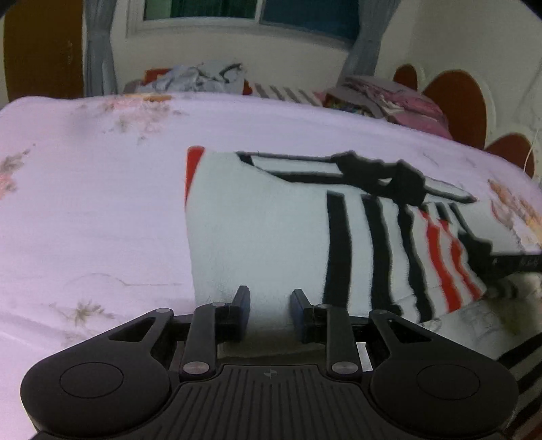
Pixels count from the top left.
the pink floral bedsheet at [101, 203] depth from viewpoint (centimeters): 18.9
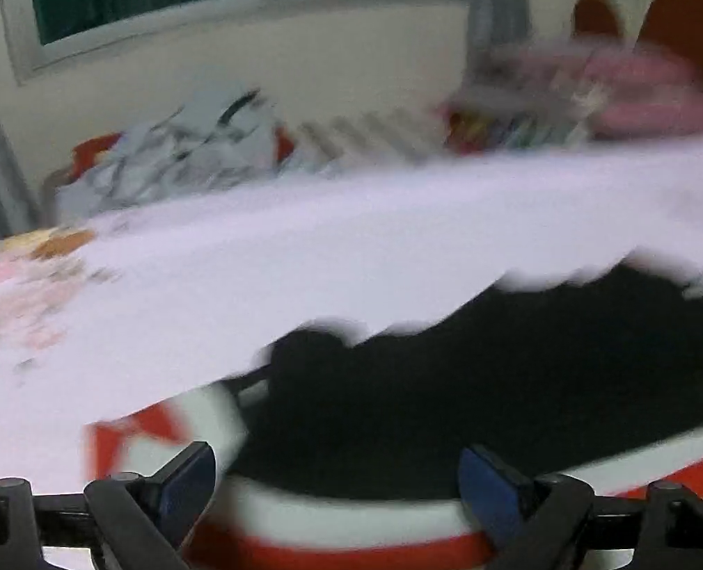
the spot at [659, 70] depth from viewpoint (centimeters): 100.4
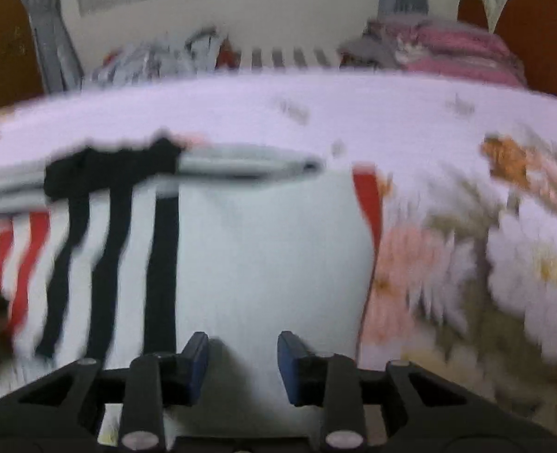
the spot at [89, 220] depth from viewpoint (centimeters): 24.9
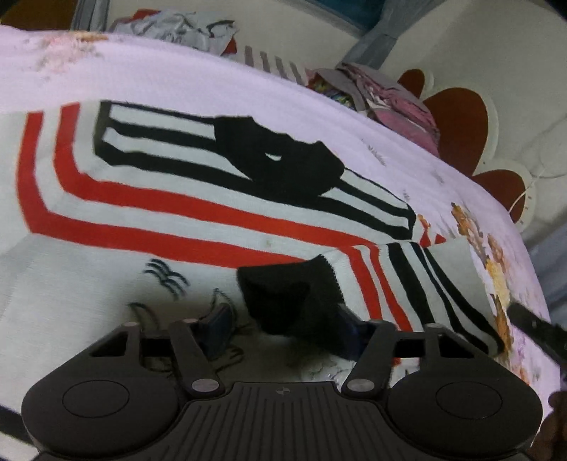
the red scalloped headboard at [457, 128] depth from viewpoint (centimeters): 117.3
